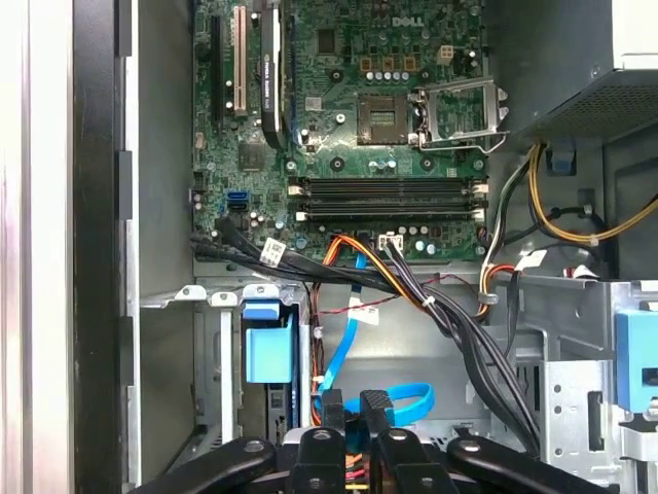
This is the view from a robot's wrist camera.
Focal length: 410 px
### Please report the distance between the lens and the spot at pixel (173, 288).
Depth: 284 millimeters.

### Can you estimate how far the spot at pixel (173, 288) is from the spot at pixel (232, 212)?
The distance is about 82 millimeters.

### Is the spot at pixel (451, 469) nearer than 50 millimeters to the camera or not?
no

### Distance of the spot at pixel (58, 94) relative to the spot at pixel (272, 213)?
My estimate is 224 millimeters.

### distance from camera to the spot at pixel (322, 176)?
Estimated at 339 millimeters.

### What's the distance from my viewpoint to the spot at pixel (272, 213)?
Close to 337 millimeters.

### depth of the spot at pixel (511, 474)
About 99 millimeters from the camera.

